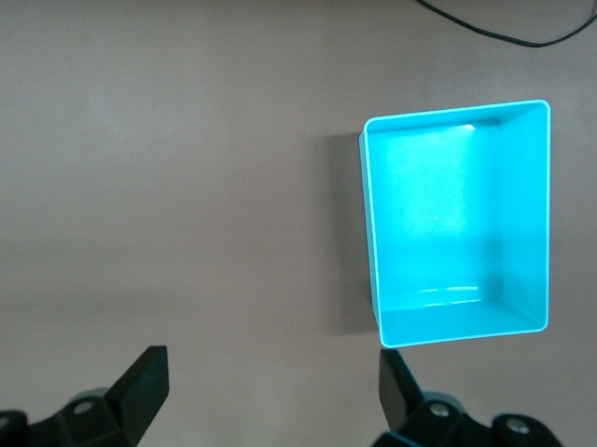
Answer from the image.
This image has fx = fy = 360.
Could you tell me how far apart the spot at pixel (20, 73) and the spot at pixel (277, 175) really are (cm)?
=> Approx. 41.8 cm.
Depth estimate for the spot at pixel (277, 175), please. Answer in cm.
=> Approx. 57.1 cm.
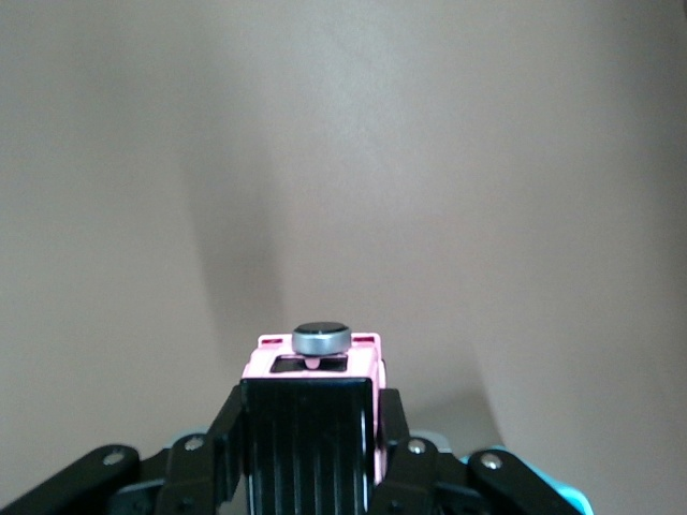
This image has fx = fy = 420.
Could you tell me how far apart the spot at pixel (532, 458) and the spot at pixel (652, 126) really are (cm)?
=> Approx. 31.8 cm.
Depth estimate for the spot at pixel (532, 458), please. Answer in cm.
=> Approx. 35.4 cm.
